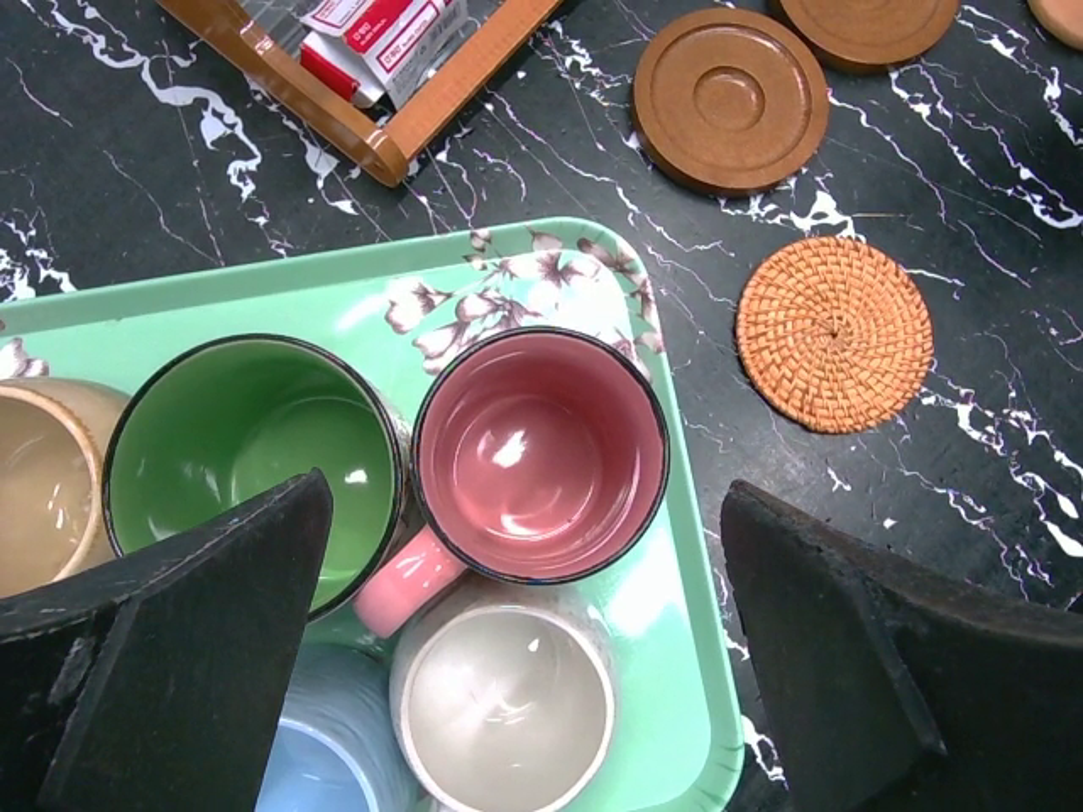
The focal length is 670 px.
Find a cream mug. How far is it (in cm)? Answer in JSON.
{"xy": [505, 702], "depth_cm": 31.0}
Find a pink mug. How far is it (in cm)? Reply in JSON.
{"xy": [538, 457], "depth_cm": 33.1}
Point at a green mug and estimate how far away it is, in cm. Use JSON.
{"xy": [254, 449], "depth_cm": 31.7}
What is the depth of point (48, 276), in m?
0.343
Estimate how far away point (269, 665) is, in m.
0.117
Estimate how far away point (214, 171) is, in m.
0.355
